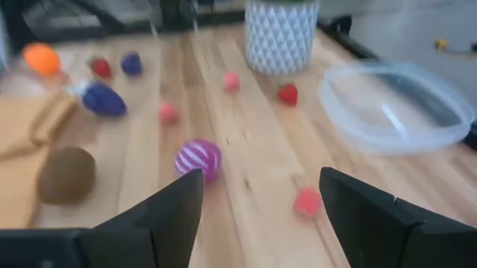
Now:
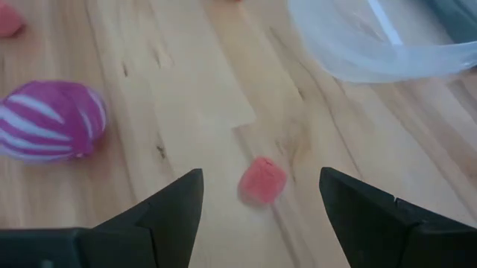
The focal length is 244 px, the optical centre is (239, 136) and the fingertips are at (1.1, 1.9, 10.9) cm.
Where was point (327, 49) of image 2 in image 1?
[349, 131]
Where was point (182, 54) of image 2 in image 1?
[259, 134]
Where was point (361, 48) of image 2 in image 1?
[370, 130]
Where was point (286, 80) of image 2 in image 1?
[324, 151]
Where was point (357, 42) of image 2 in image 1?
[367, 127]
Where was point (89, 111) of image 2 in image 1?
[217, 154]
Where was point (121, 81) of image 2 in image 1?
[225, 147]
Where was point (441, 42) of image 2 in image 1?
[433, 127]
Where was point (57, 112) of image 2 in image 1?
[206, 153]
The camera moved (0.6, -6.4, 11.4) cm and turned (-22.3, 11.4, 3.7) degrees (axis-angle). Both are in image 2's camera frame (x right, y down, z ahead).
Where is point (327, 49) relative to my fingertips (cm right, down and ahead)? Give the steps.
Match in image 1: (349, 131)
Lens distortion: small
With the camera's turn undone = (349, 131) rotated by (22.3, -11.4, -3.7) degrees = (298, 28)
Shift in x = 298 - 327 = -29 px
Pixels from centre = 298 - 239 = 59 px
Depth = (focal length * move right - pixels from centre * move ahead) / shift = (244 * 0.6 - 59 * 11.4) / (-29) = (146.4 - 672.6) / (-29) = -526.2 / (-29) = 18.1 cm
Right of the camera = (x - centre x) * depth / focal length = (327 - 239) * 18.1 / 244 = 6.5 cm
Down from the camera = (y - centre y) * depth / focal length = (49 - 136) * 18.1 / 244 = -6.5 cm
Offset = (right, down, depth) - fingertips = (6.5, -6.5, 18.1) - (1.1, 1.9, 10.9) = (5.4, -8.4, 7.2) cm
Between the fingers? no
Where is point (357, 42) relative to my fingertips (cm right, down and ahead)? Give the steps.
Match in image 1: (367, 127)
Lens distortion: small
With the camera's turn undone = (367, 127) rotated by (22.3, -11.4, -3.7) degrees = (315, 23)
Shift in x = 315 - 357 = -42 px
Pixels from centre = 315 - 239 = 76 px
Depth = (focal length * move right - pixels from centre * move ahead) / shift = (244 * 0.6 - 76 * 11.4) / (-42) = (146.4 - 866.4) / (-42) = -720 / (-42) = 17.1 cm
Right of the camera = (x - centre x) * depth / focal length = (357 - 239) * 17.1 / 244 = 8.3 cm
Down from the camera = (y - centre y) * depth / focal length = (42 - 136) * 17.1 / 244 = -6.6 cm
Offset = (right, down, depth) - fingertips = (8.3, -6.6, 17.1) - (1.1, 1.9, 10.9) = (7.2, -8.5, 6.2) cm
Between the fingers? no
